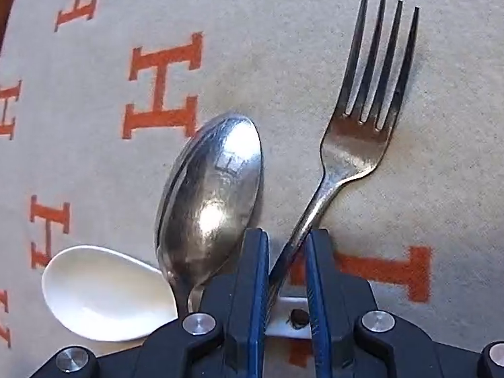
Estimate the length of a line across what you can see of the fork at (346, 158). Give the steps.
Physical size ~ 1.6 cm
Endpoints: (319, 150), (374, 168)
Apparent size = sqrt((374 - 319)**2 + (168 - 150)**2) = 58 px
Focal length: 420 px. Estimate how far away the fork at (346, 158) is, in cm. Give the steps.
Distance = focal length * physical size / apparent size = 420 * 1.6 / 58 = 11.6 cm
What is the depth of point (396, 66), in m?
0.110
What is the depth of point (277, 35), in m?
0.132
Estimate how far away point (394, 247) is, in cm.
10.3
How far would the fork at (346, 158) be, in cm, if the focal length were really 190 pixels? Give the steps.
Distance = focal length * physical size / apparent size = 190 * 1.6 / 58 = 5.2 cm
